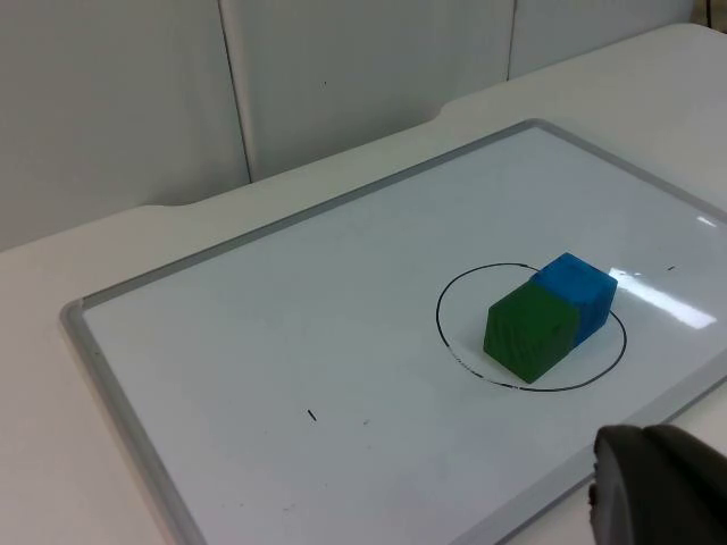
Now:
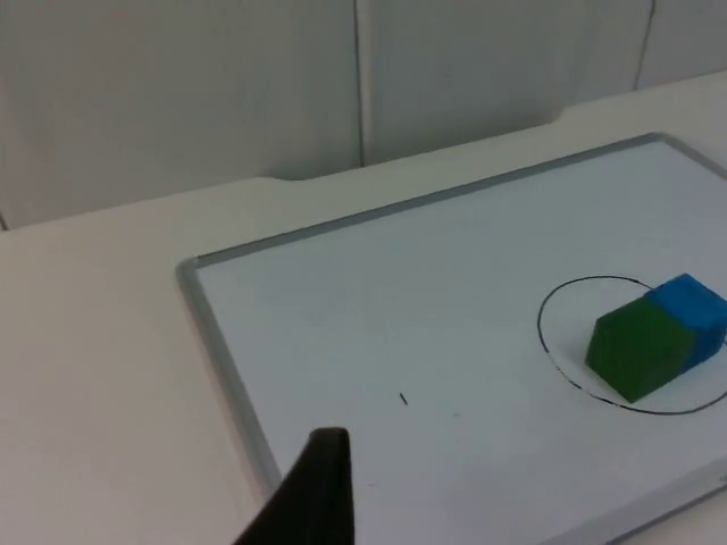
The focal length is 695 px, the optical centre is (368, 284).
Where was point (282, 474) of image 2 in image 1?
[193, 517]
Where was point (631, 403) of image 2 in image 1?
[529, 384]
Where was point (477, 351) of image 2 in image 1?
[380, 355]
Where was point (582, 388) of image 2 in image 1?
[483, 377]
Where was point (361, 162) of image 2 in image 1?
[250, 179]
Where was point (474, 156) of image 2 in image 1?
[360, 160]
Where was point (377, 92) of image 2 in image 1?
[254, 107]
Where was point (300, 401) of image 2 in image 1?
[205, 433]
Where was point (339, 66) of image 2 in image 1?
[210, 85]
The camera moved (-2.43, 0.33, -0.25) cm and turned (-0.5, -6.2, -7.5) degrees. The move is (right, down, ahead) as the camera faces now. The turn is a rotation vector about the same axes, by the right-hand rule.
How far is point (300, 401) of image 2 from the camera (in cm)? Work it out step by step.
Same point in image 1: (205, 433)
Lens distortion: small
With the camera's turn undone = (205, 433) rotated by (0.5, 6.2, 7.5) degrees = (266, 407)
Shift in x = 266 − 300 = -34 px
Pixels from centre = 266 − 368 = -102 px
Depth = (focal length × move right − pixels from centre × move ahead) ÷ shift = (695 × (-2.43) − (-102) × (-0.25)) ÷ (-34) = (-1688.85 − 25.5) ÷ (-34) = -1714.35 ÷ (-34) = 50.4 cm
